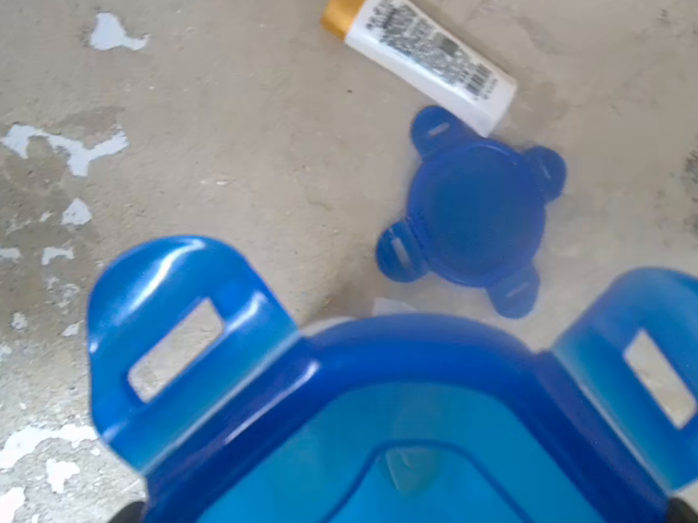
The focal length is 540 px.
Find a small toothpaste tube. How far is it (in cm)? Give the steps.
Location: (372, 17)
Opposite edges: (402, 78), (437, 25)
Size in pixels = sqrt((437 - 402)**2 + (78 - 25)**2) = 64 px
Actual size ~ 3.6 cm
Depth = focal length * actual size / size in pixels = 540 * 3.6 / 64 = 30.4 cm
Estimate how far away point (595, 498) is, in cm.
8.7
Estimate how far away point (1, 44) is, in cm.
30.0
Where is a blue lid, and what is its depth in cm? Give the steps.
Location: (468, 231)
Opposite edges: (453, 281), (494, 139)
Size in pixels = sqrt((494 - 453)**2 + (281 - 139)**2) = 148 px
Actual size ~ 8.5 cm
Depth = focal length * actual size / size in pixels = 540 * 8.5 / 148 = 31.0 cm
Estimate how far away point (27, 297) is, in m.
0.289
